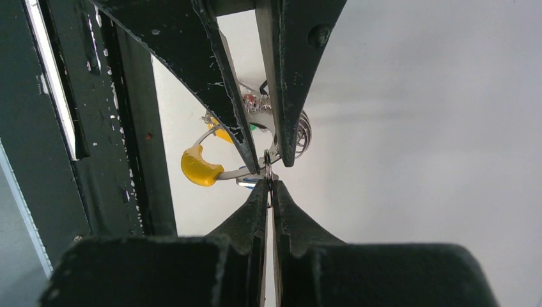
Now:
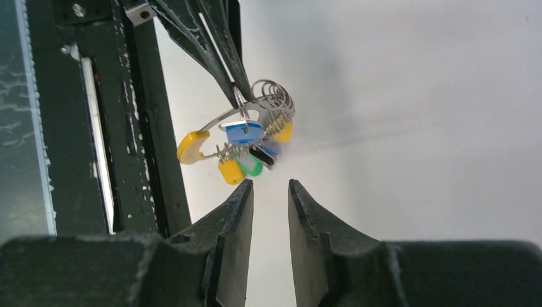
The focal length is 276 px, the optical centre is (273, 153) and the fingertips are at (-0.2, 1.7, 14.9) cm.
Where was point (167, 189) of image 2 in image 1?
[138, 117]
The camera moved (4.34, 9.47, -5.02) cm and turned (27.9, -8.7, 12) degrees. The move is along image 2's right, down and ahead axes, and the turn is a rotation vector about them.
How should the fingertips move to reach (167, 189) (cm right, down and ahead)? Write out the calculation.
Match in image 1: (138, 117)
Lens distortion: small
Without the rotation = (138, 117) rotated by (-27.9, 8.7, -12) degrees = (189, 279)
Disparity in y = 279 − 189 = 90 px
Pixels from centre = 279 − 153 = 126 px
Depth = (focal length × move down − pixels from centre × move ahead) / disparity = (276 × 9.47 − 126 × (-5.02)) / 90 = (2613.72 − (-632.52)) / 90 = 3246.24 / 90 = 36.1 cm
Right of the camera ≈ -14.0 cm
Down from the camera ≈ 4.7 cm
From the fingertips = (right, down, depth) − fingertips = (-14.0, 4.7, 36.1) − (-0.2, 1.7, 14.9) = (-13.8, 3.0, 21.2) cm
Would closing now pinch that exact spot? no
